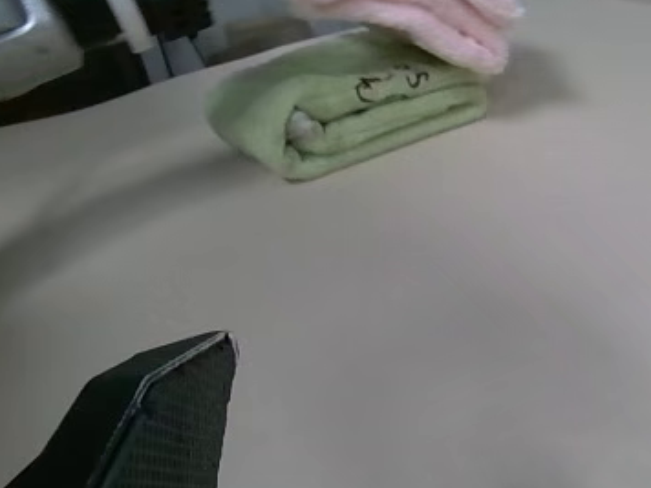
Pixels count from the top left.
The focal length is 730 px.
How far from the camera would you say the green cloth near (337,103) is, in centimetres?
Roughly 41.6 cm

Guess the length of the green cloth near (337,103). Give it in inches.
Roughly 5.5 in

